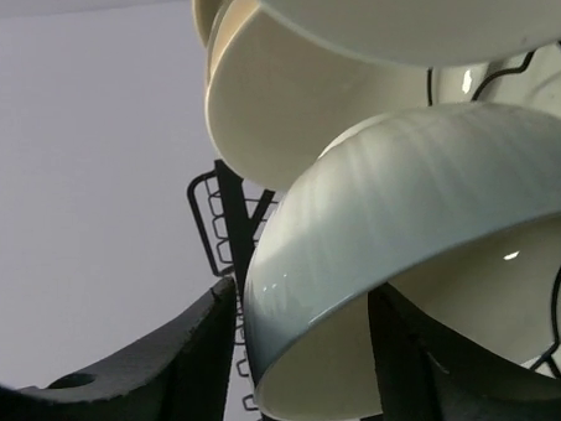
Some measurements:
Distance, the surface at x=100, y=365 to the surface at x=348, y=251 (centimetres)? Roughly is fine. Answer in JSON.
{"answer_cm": 5}
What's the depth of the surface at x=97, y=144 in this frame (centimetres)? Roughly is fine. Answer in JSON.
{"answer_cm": 63}
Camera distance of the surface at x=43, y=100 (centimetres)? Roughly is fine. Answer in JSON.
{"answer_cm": 63}
